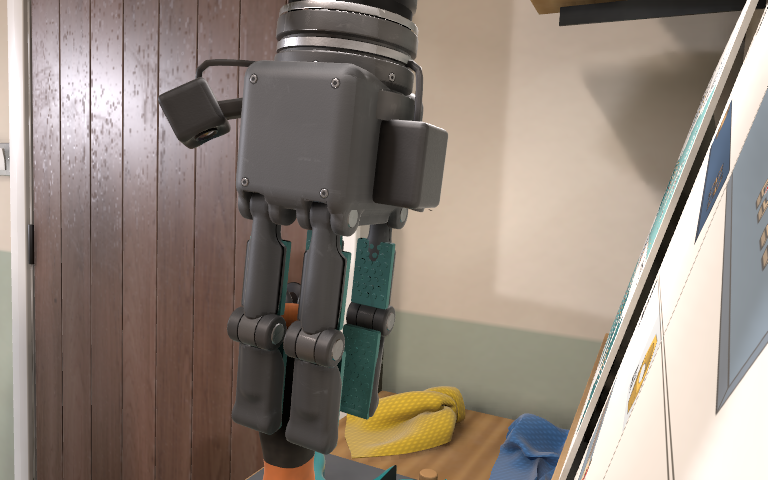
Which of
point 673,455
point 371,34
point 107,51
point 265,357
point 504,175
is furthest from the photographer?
point 107,51

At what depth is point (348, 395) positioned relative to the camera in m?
0.280

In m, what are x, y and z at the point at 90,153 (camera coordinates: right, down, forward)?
(-0.610, -0.180, 1.136)

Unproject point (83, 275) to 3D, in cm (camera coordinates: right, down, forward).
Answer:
(-64.2, 7.6, 116.8)

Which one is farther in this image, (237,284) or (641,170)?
(237,284)

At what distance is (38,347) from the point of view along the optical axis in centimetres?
125.4

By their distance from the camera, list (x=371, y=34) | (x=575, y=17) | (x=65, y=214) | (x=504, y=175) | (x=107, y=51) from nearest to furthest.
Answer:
(x=371, y=34), (x=575, y=17), (x=504, y=175), (x=107, y=51), (x=65, y=214)

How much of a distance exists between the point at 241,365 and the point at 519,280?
0.674m

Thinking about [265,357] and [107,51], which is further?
[107,51]

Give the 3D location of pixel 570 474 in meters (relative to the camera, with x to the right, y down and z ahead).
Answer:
(0.114, 0.144, 0.335)

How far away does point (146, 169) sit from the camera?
3.494 feet

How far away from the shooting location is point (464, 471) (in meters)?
0.690

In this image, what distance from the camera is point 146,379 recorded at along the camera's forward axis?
43.35 inches

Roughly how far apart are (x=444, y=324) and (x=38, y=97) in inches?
39.80

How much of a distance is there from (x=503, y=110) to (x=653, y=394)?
79.3 cm

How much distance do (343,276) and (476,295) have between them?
0.692 m

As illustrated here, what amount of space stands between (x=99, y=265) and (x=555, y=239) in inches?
35.90

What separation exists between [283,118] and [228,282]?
818 mm

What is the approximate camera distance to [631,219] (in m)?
0.785

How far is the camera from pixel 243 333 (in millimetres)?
239

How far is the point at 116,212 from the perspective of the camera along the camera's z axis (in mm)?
1110

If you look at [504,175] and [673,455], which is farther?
[504,175]

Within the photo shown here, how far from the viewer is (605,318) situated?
0.808 meters
